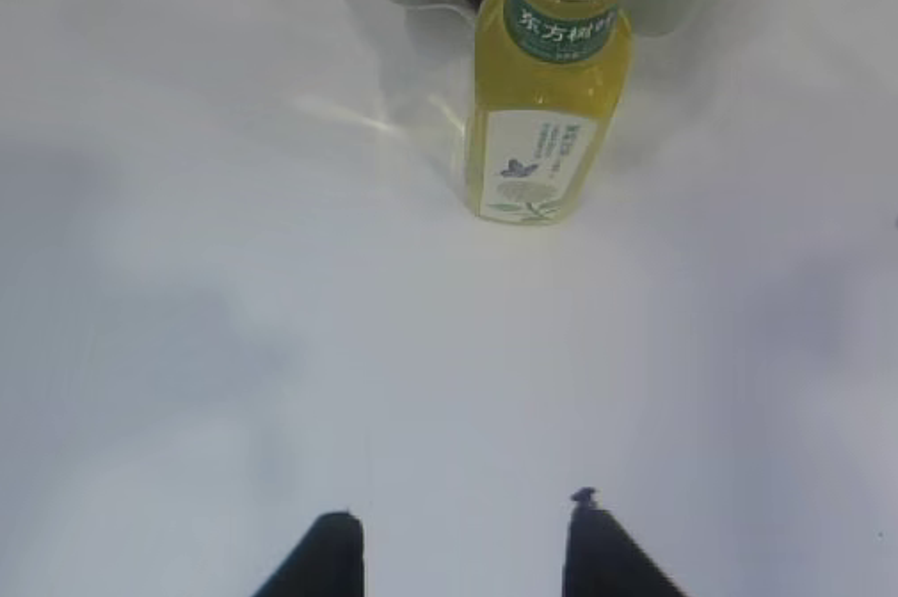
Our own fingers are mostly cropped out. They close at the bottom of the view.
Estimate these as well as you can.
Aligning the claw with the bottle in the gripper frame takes 34 mm right and 64 mm up.
